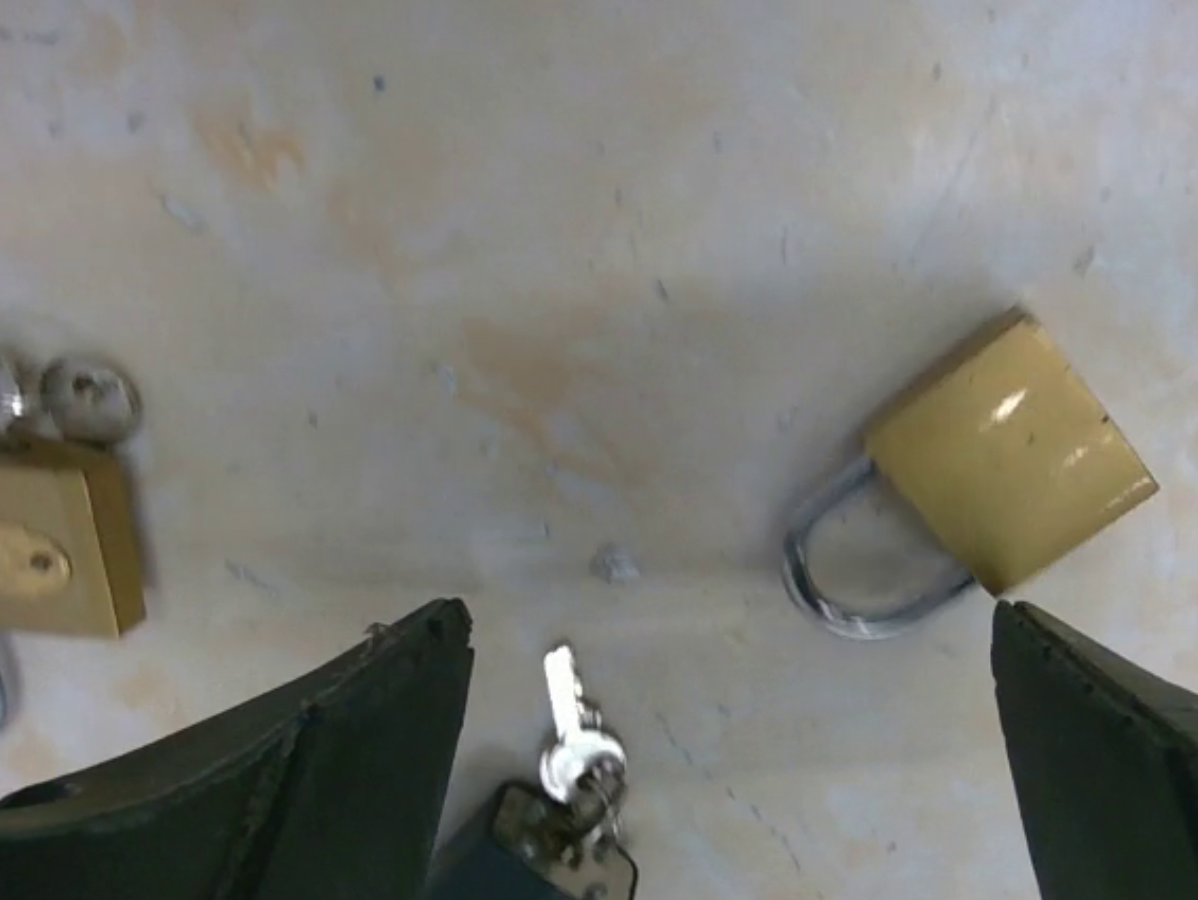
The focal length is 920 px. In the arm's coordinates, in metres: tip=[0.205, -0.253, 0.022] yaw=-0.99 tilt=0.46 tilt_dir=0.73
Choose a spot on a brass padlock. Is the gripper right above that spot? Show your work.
Brass padlock: pixel (7, 502)
Spot straight below the gripper: (736, 589)
Gap right in the picture ≈ -0.112 m
Gap up in the picture ≈ 0.022 m
Picture right, in the arm's axes = (cos(yaw), sin(yaw)) = (cos(-0.99), sin(-0.99)) = (0.549, -0.836)
Picture up, in the arm's axes = (-sin(yaw), cos(yaw)) = (0.836, 0.549)
Move = gap right × picture right + gap up × picture up = -0.112 × (0.549, -0.836) + 0.022 × (0.836, 0.549) = (-0.043, 0.106) m
New position = tip + move = (0.205, -0.253) + (-0.043, 0.106) = (0.162, -0.147) m
Distance to move = √((-0.043)² + 0.106²) = 0.114 m
Lined up (within 0.02 m)? 0.114 ≥ 0.02, so no
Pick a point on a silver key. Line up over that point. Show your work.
Silver key: pixel (581, 750)
Spot straight below the gripper: (736, 589)
Gap right in the picture ≈ -0.029 m
Gap up in the picture ≈ -0.033 m
Picture right, in the arm's axes = (cos(yaw), sin(yaw)) = (cos(-0.99), sin(-0.99)) = (0.549, -0.836)
Picture up, in the arm's axes = (-sin(yaw), cos(yaw)) = (0.836, 0.549)
Move = gap right × picture right + gap up × picture up = -0.029 × (0.549, -0.836) + (-0.033) × (0.836, 0.549) = (-0.044, 0.006) m
New position = tip + move = (0.205, -0.253) + (-0.044, 0.006) = (0.161, -0.247) m
Distance to move = √((-0.044)² + 0.006²) = 0.044 m
Already lined up (within 0.02 m)? 0.044 ≥ 0.02, so no
